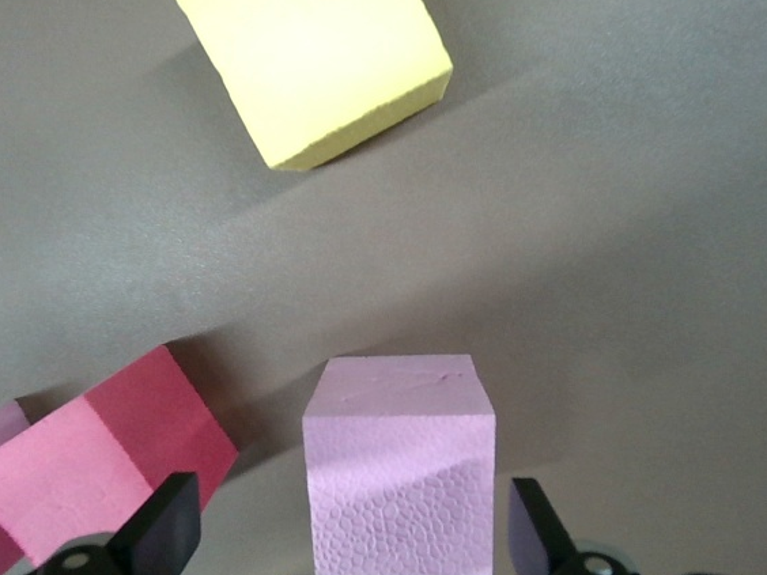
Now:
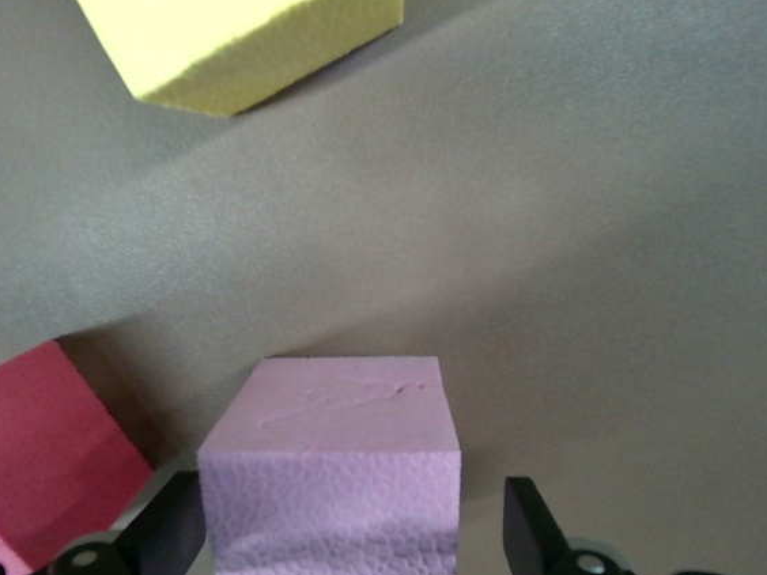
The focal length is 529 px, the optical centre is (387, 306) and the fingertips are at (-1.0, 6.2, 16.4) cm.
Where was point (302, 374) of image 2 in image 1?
[365, 368]
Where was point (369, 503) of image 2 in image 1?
[427, 454]
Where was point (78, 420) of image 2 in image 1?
[185, 409]
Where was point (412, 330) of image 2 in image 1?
[449, 333]
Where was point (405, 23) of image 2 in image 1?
[444, 99]
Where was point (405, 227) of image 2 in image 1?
[444, 252]
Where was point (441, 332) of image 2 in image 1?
[472, 334]
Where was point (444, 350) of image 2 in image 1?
[475, 349]
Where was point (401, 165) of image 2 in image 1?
[441, 204]
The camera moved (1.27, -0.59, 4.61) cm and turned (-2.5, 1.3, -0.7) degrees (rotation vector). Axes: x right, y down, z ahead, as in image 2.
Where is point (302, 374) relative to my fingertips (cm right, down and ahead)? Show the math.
Match in image 1: (365, 368)
Lens distortion: small
With the camera's turn undone = (365, 368) rotated by (2.5, -1.3, 0.7) degrees = (352, 344)
Shift in x = 352 - 302 = 50 px
Pixels from centre = 352 - 387 = -35 px
Depth = (focal length × move right - pixels from centre × move ahead) / shift = (529 × 1.27 - (-35) × 4.61) / 50 = (671.83 - (-161.35)) / 50 = 833.18 / 50 = 16.7 cm
Right of the camera = (x - centre x) × depth / focal length = (302 - 387) × 16.7 / 529 = -2.7 cm
Down from the camera = (y - centre y) × depth / focal length = (374 - 306) × 16.7 / 529 = 2.1 cm
Offset = (right, down, depth) - fingertips = (-2.7, 2.1, 16.7) - (-1.0, 6.2, 16.4) = (-1.7, -4.1, 0.3) cm
Is that point where the fingertips would close? no
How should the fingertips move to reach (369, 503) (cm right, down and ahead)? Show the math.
Match in image 1: (427, 454)
Lens distortion: small
With the camera's turn undone = (427, 454) rotated by (2.5, -1.3, 0.7) degrees = (413, 430)
Shift in y = 430 - 503 = -73 px
Pixels from centre = 430 - 306 = 124 px
Depth = (focal length × move down - pixels from centre × move ahead) / shift = (529 × (-0.59) - 124 × 4.61) / (-73) = (-312.11 - 571.64) / (-73) = -883.75 / (-73) = 12.1 cm
Right of the camera = (x - centre x) × depth / focal length = (369 - 387) × 12.1 / 529 = -0.4 cm
Down from the camera = (y - centre y) × depth / focal length = (503 - 306) × 12.1 / 529 = 4.5 cm
Offset = (right, down, depth) - fingertips = (-0.4, 4.5, 12.1) - (-1.0, 6.2, 16.4) = (0.6, -1.7, -4.3) cm
Is that point where the fingertips would close? no
